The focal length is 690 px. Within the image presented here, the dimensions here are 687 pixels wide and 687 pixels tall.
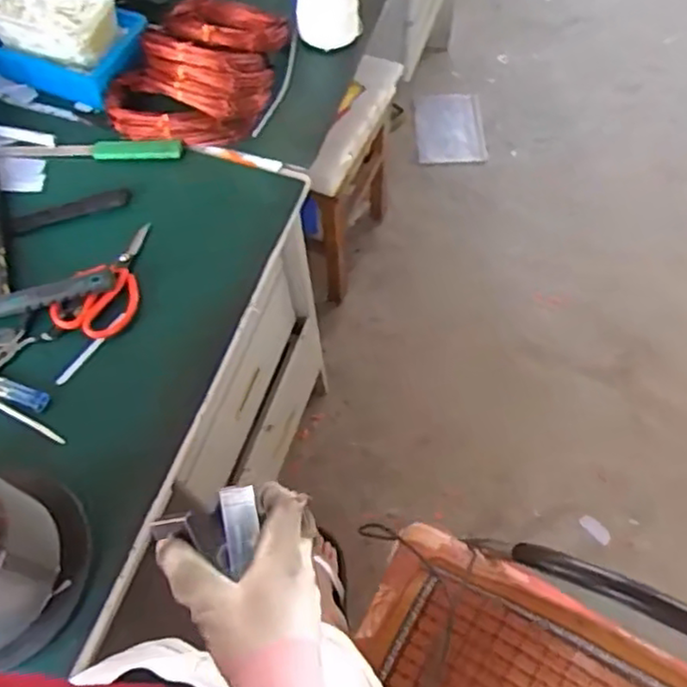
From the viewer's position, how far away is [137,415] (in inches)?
29.49

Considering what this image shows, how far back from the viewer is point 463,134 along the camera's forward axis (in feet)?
5.869

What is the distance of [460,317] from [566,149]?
0.539 metres

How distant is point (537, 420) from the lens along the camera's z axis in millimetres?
1556

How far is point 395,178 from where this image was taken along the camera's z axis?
5.759 feet

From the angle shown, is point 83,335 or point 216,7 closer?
point 83,335

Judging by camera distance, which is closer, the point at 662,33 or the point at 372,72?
the point at 372,72

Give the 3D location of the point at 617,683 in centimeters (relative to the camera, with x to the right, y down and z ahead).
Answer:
(31.5, 39.2, 78.1)

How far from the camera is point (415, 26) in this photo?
1.494 meters

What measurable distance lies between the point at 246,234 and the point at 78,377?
0.254 meters

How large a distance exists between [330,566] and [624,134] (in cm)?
131.3

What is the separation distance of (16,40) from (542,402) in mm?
1218

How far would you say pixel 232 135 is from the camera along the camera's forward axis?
901mm

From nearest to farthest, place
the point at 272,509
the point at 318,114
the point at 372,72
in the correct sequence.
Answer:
1. the point at 272,509
2. the point at 318,114
3. the point at 372,72

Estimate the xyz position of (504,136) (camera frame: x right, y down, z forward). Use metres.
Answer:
(0.451, -0.578, 1.905)

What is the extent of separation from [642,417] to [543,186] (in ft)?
2.014

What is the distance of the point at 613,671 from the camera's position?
787mm

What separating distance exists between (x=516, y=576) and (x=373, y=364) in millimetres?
742

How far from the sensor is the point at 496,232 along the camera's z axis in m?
1.677

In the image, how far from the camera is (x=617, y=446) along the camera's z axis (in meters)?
1.497

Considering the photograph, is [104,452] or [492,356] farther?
[492,356]

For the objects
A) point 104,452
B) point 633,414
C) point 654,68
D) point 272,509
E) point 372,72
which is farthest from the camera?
point 654,68

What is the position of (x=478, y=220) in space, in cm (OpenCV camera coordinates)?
(33.7, -30.6, 169.6)
